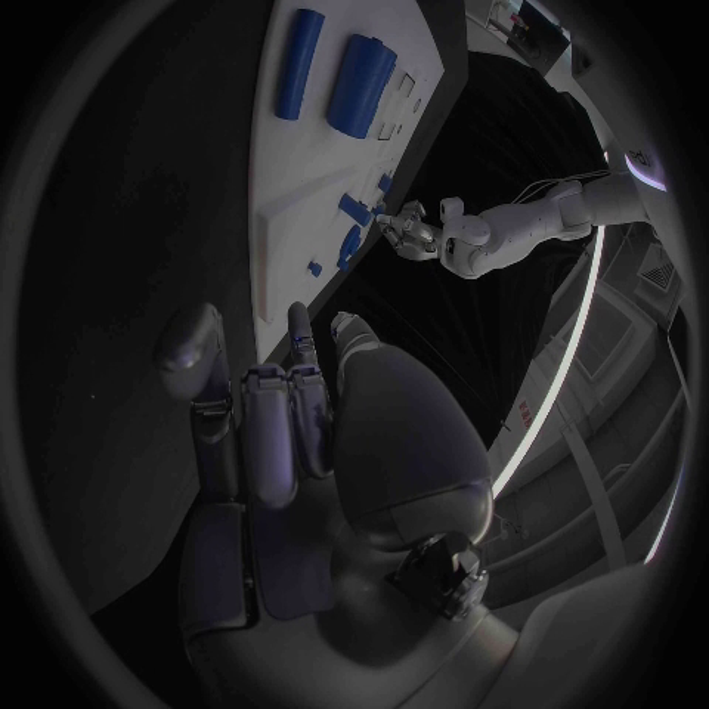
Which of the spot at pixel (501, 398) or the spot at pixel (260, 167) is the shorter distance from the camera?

spot at pixel (260, 167)

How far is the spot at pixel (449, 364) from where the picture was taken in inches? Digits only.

38.8

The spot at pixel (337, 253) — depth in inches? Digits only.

13.7

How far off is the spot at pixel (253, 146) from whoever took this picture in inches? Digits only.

3.2

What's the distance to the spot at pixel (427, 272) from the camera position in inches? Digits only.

32.8

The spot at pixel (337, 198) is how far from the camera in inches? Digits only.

7.2

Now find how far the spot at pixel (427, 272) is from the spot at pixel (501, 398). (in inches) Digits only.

34.1

